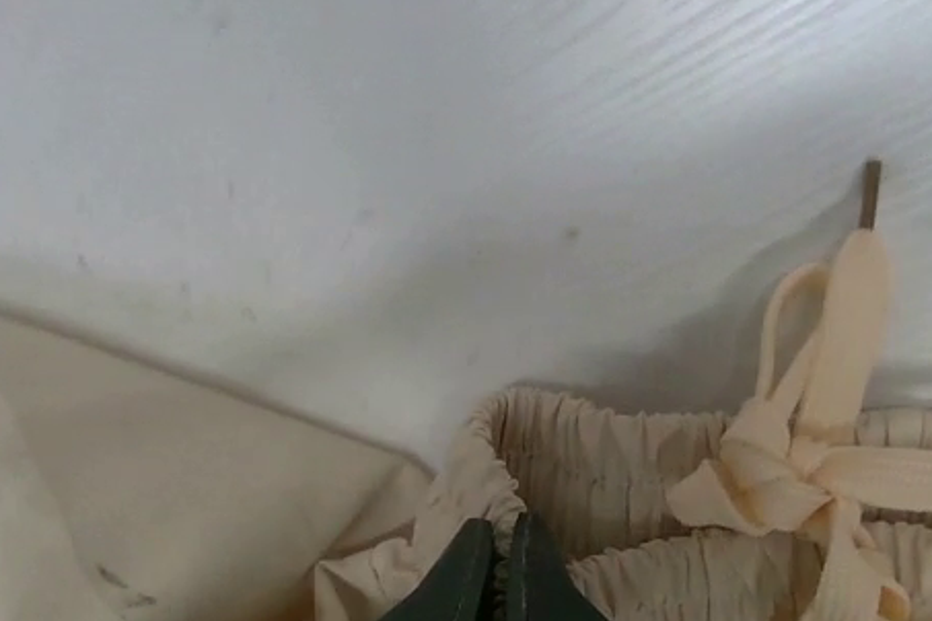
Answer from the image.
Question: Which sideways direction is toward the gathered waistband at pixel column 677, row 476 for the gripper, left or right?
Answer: Right.

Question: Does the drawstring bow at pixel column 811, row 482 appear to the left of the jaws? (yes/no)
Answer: No.

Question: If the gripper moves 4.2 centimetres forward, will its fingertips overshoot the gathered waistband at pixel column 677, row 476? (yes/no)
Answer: Yes.

